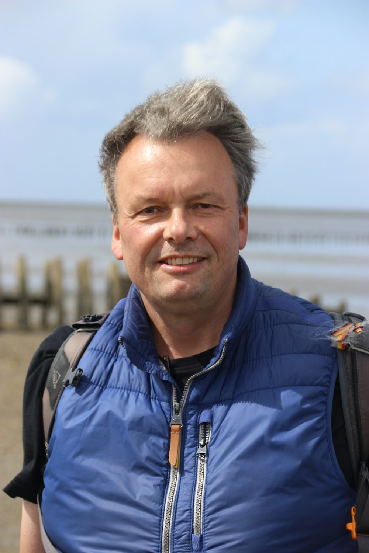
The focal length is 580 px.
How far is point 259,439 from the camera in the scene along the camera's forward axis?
7.22 feet

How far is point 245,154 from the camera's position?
8.46 feet

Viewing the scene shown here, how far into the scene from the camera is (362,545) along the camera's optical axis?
208 centimetres

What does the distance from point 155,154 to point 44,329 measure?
919 cm

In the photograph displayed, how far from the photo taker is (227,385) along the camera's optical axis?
235 cm

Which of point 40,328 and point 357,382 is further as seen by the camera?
point 40,328

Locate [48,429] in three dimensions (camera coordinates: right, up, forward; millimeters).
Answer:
(-592, -666, 2525)

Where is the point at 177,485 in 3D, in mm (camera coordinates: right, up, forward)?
(-27, -798, 2215)

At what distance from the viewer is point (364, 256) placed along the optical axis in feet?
96.6

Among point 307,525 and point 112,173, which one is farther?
point 112,173

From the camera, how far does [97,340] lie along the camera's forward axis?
262 cm

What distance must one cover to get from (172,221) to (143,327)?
0.52 meters

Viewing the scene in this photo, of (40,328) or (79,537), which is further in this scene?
(40,328)

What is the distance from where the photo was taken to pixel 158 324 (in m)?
2.66

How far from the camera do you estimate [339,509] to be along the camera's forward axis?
2172mm

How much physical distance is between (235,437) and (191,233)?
2.71ft

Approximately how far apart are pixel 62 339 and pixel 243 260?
952 millimetres

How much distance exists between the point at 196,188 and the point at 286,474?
45.7 inches

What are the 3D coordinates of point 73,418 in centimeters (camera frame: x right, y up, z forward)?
(-46, -60, 243)

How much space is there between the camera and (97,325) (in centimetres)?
271

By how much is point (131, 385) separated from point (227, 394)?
0.42m

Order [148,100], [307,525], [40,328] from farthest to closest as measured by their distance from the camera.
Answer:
1. [40,328]
2. [148,100]
3. [307,525]

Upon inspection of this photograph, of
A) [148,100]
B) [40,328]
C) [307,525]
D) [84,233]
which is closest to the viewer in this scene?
[307,525]
